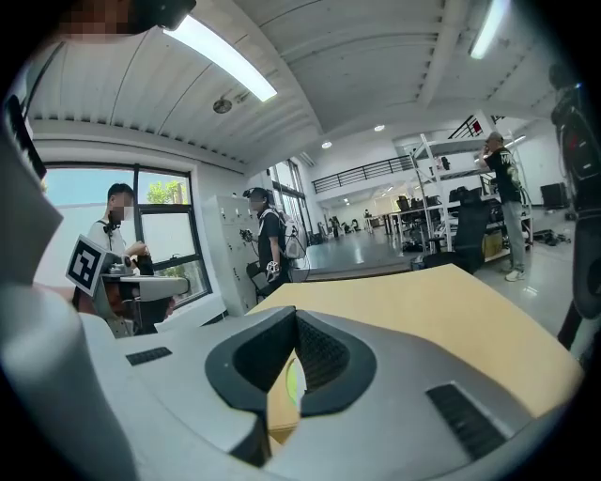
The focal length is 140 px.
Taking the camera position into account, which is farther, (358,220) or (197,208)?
(358,220)

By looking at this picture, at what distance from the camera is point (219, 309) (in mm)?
1895

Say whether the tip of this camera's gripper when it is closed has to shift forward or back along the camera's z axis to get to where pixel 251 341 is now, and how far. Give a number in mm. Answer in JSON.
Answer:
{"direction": "back", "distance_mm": 35}

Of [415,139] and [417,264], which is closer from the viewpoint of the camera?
[417,264]

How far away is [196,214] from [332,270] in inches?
97.60

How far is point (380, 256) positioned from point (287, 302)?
2.191 metres

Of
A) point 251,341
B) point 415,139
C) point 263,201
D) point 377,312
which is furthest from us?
point 415,139

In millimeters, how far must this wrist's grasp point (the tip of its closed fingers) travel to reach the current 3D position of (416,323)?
433

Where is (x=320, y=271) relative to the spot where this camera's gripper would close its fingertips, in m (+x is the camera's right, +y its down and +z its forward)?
(0.408, 0.525, 2.419)

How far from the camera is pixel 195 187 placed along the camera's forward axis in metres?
1.932

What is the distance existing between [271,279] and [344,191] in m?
4.254

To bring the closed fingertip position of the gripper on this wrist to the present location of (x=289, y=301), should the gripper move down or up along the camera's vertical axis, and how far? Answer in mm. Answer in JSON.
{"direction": "down", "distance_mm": 247}

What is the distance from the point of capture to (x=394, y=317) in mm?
362

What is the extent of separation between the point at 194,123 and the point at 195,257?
6.469 ft

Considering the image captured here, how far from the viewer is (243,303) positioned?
1824 millimetres

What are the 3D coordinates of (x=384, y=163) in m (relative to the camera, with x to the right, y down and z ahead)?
(2.913, -2.592, 4.042)

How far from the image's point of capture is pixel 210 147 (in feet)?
6.270

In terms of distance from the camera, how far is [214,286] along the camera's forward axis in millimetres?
2038

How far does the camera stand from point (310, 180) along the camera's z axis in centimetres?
506.7

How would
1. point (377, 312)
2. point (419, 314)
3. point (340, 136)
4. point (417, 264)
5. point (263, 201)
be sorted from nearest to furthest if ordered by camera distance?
1. point (419, 314)
2. point (377, 312)
3. point (263, 201)
4. point (417, 264)
5. point (340, 136)

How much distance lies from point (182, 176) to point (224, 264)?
1.721 metres

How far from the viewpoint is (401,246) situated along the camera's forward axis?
2.480 m

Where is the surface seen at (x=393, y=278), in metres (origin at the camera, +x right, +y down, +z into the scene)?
(0.464, 0.187, 0.603)

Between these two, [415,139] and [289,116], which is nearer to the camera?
[289,116]

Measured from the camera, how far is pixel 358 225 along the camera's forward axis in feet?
15.818

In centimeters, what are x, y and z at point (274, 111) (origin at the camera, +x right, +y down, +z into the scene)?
(-33.5, -180.4, 156.4)

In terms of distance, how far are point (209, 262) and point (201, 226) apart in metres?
0.575
